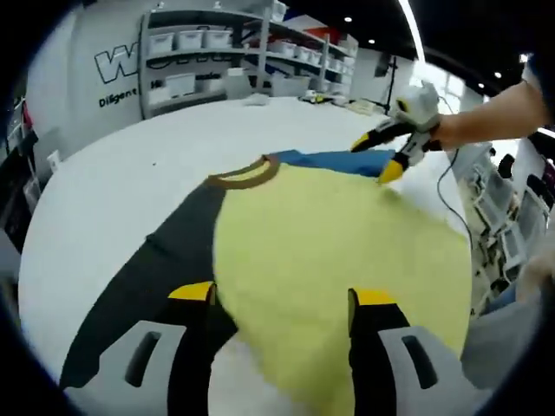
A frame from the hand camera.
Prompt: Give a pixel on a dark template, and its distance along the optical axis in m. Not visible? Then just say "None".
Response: None

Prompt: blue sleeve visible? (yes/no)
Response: Yes

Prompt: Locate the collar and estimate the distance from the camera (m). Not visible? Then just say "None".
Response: 244,173, 0.29 m

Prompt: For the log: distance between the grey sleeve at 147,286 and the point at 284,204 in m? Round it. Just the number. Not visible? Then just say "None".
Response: 0.19

